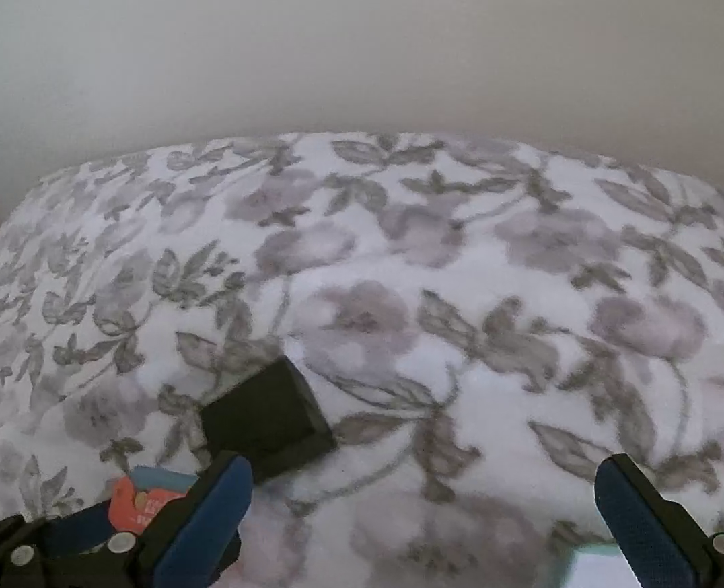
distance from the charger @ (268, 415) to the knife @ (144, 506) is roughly 0.08 m
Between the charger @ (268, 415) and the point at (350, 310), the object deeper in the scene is the point at (350, 310).
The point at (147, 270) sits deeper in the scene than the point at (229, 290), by 0.04 m.
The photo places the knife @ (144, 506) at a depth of 0.16 m.
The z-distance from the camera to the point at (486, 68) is 0.30 m.
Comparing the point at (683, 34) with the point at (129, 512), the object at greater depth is the point at (683, 34).
